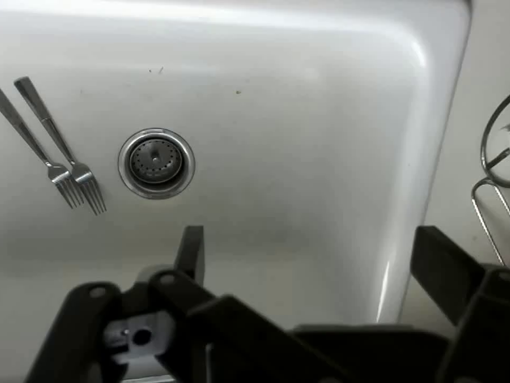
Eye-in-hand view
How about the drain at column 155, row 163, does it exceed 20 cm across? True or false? False
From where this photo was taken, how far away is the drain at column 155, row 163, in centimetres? 59.5
